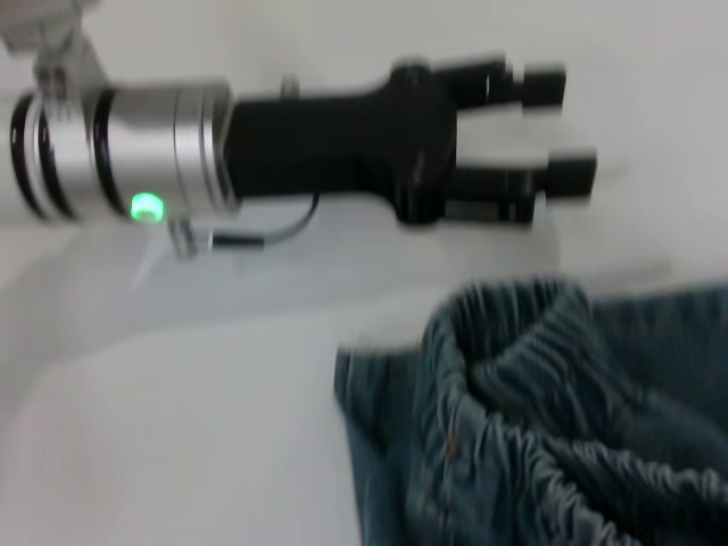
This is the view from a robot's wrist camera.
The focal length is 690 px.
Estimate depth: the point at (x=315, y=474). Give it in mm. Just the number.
310
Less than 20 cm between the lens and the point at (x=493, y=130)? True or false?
False.
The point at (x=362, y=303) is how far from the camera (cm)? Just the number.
35.7
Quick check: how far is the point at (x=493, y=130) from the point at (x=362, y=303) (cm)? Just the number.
13.2
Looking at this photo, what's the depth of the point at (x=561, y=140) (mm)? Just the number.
385
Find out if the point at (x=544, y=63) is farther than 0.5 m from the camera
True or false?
False.
